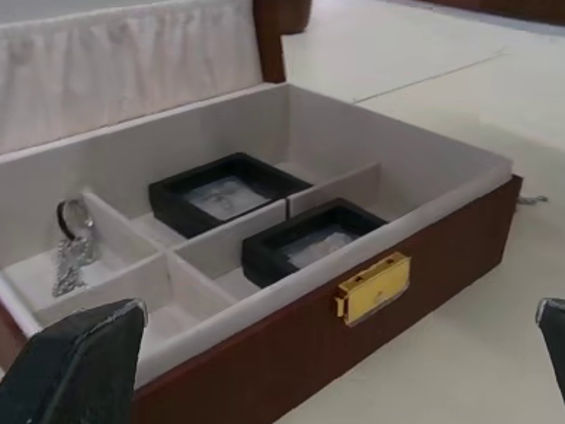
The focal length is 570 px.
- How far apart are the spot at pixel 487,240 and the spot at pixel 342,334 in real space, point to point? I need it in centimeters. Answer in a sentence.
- The distance separating the spot at pixel 487,240 and the spot at pixel 342,334 is roughly 10.6 centimeters.
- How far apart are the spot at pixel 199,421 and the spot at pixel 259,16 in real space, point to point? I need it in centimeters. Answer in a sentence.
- The distance separating the spot at pixel 199,421 and the spot at pixel 259,16 is roughly 28.8 centimeters.
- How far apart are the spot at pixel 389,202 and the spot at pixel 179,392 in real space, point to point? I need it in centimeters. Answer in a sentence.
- The distance separating the spot at pixel 389,202 and the spot at pixel 179,392 is roughly 20.8 centimeters.
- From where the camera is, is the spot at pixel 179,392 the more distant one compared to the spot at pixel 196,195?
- no
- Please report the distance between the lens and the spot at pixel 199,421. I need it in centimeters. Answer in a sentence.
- The distance between the camera and the spot at pixel 199,421 comes out to 18.0 centimeters.
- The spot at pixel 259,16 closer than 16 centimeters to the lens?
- no
